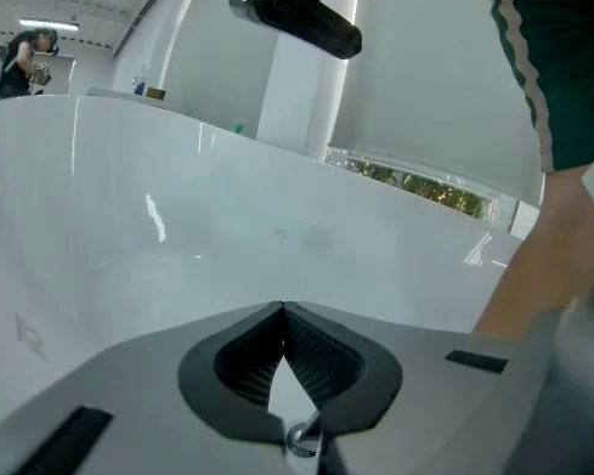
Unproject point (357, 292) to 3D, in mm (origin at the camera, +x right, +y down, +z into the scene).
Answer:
(143, 129, 423)

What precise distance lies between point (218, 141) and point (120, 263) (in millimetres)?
540

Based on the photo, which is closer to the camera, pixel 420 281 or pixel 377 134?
pixel 420 281

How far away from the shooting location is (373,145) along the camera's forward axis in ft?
1.822

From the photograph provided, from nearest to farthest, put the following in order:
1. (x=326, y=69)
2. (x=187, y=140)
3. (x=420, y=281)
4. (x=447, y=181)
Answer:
(x=420, y=281) → (x=326, y=69) → (x=447, y=181) → (x=187, y=140)

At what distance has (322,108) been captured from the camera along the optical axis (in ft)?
1.659

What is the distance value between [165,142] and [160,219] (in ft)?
1.007

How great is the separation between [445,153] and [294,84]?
0.526 m

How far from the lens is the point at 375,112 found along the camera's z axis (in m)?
0.523

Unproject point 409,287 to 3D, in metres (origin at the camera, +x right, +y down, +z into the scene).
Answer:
(0.243, 0.111, 0.367)

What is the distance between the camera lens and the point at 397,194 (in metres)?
0.347

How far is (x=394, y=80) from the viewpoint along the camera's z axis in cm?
46.5

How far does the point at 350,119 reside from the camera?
56.8 centimetres

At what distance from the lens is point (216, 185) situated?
1.871 ft

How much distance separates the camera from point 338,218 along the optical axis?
0.414 meters

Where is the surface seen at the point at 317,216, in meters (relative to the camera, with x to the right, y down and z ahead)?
(0.050, -0.049, 0.437)

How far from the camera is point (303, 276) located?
0.480 metres

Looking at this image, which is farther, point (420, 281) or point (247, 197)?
point (247, 197)

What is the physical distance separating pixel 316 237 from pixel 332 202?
0.093 m

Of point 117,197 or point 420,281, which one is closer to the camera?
point 420,281

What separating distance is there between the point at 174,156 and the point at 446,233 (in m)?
0.865

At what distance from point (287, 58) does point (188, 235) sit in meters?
0.731

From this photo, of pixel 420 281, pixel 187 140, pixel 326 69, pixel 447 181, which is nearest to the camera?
pixel 420 281
